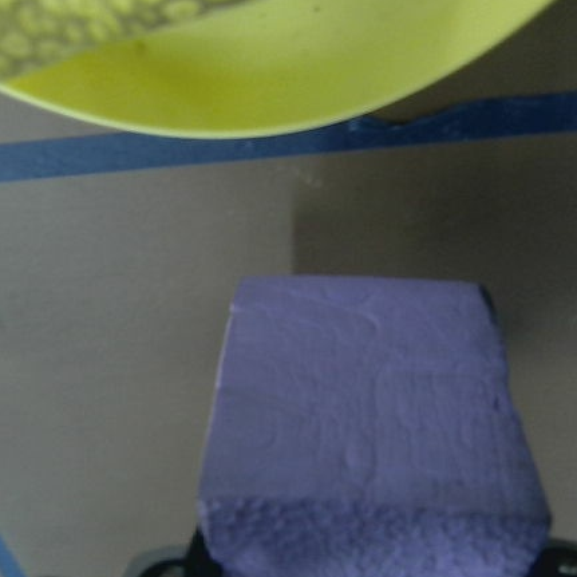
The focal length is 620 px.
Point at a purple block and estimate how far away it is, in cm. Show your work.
Position in the image: (372, 423)
Endpoints: (208, 436), (524, 436)
Span in the image = 524 - 208 = 316 px
Real span ≈ 5.3 cm
Depth = focal length × real span / span in the image = 620 × 5.3 / 316 = 10.4 cm
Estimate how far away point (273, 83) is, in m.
0.129
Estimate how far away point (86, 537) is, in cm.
24.4
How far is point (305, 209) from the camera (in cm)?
16.1
